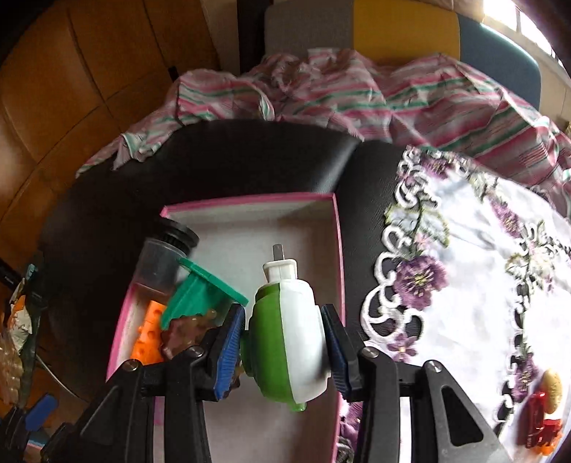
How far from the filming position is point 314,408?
0.392 ft

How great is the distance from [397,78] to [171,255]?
62.9cm

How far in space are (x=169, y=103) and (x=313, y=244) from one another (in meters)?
0.599

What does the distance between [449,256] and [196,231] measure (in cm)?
27.2

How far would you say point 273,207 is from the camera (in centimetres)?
21.5

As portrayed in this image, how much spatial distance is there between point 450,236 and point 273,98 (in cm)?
55.9

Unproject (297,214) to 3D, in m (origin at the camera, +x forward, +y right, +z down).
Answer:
(0.215, 0.012, -0.016)

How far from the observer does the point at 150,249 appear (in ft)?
0.575

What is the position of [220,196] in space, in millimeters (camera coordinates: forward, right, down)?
(280, -84, -46)

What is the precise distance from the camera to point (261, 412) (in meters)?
0.122

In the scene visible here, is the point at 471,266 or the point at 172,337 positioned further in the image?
the point at 471,266

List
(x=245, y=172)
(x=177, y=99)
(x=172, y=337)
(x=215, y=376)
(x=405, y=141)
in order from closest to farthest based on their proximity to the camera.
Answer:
1. (x=215, y=376)
2. (x=172, y=337)
3. (x=245, y=172)
4. (x=405, y=141)
5. (x=177, y=99)

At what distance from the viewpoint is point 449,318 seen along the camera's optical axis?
146mm

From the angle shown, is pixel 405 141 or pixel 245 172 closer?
pixel 245 172

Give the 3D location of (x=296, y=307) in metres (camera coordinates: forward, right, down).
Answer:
(0.098, 0.005, 0.035)

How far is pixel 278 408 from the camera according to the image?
0.123 meters

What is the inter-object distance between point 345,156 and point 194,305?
0.267m

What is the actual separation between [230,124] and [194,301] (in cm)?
38.9

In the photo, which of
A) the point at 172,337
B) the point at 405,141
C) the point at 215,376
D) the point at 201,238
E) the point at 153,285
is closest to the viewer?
the point at 215,376

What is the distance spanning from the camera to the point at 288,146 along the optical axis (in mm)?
330

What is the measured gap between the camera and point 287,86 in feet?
1.703

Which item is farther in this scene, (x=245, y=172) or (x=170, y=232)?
(x=245, y=172)

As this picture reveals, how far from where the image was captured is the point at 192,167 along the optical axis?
1.121 feet
